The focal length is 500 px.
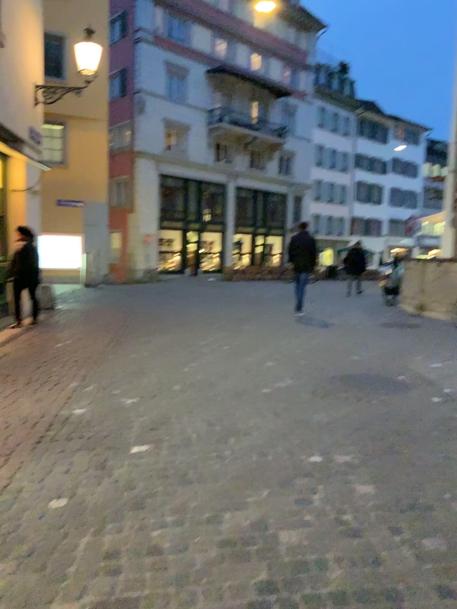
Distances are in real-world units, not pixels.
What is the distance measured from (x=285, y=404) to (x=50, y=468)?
1.97 metres

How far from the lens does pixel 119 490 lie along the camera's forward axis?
9.02 feet

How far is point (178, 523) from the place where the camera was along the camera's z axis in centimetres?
240

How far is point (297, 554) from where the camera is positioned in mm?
2141

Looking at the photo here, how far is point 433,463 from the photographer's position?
314 cm

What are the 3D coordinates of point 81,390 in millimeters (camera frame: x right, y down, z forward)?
(-1337, 842, 4594)

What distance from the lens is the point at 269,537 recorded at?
227 cm

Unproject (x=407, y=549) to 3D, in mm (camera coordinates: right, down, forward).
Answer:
(783, 1099, 2199)

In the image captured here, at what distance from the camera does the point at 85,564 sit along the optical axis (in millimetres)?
2109

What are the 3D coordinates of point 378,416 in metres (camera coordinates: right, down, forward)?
(1.21, 0.95, 4.05)

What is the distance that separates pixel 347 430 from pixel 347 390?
1.09 meters

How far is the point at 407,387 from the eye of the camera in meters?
4.95

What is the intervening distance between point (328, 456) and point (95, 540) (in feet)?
5.05

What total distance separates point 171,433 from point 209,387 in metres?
1.15

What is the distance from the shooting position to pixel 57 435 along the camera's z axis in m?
3.56

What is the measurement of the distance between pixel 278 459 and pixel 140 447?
0.91 metres

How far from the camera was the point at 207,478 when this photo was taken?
2.88 m
